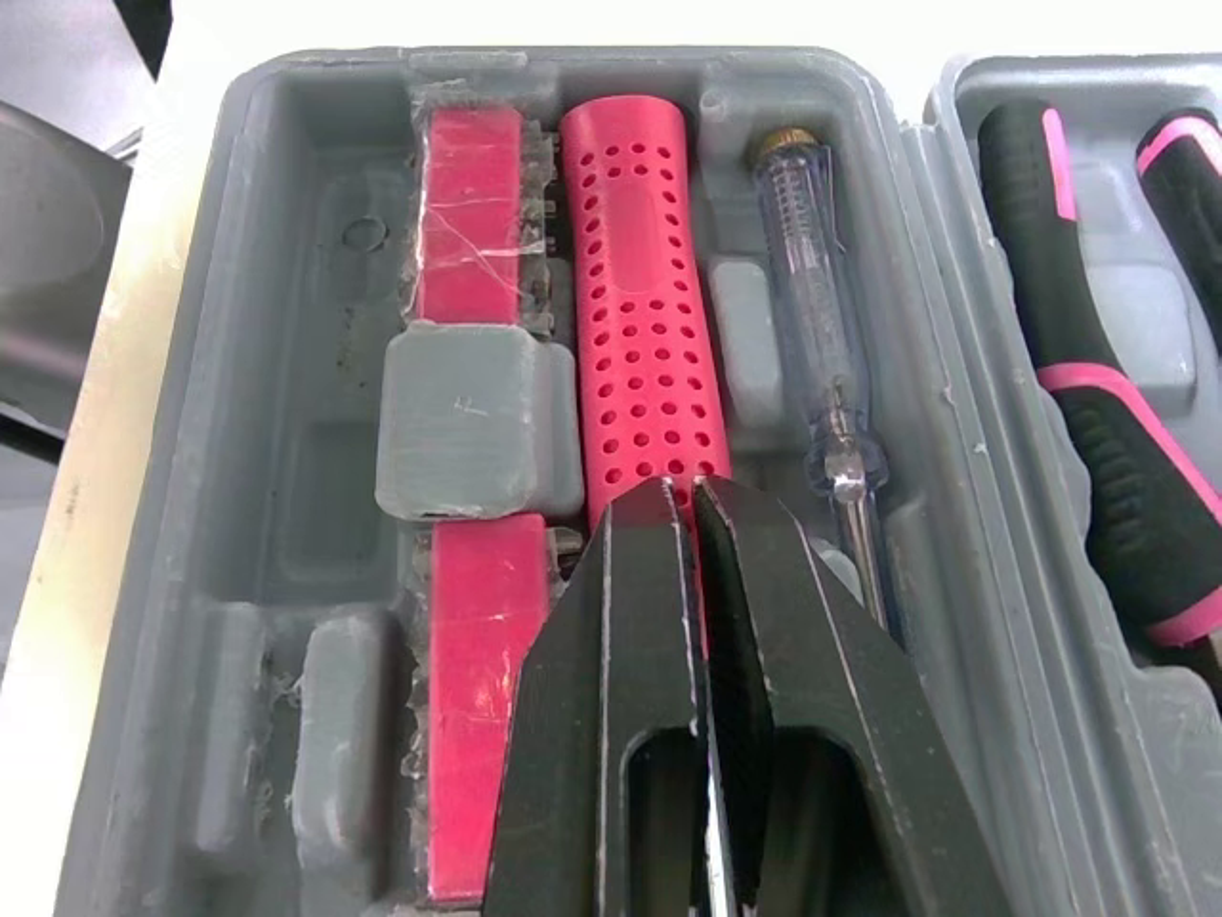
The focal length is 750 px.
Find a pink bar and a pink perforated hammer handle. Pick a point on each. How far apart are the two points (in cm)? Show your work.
Pink bar: pixel (474, 193), depth ≈ 12.1 cm
Pink perforated hammer handle: pixel (646, 287), depth ≈ 11.7 cm
Difference across the image ≈ 3.2 cm
Depth difference = 12.1 - 11.7 = 0.4 cm
Distance = sqrt(difference across the image^2 + depth difference^2) = sqrt(3.2^2 + 0.4^2) = 3.2 cm
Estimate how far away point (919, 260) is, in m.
0.119
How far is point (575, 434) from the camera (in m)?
0.111
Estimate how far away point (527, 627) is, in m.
0.097
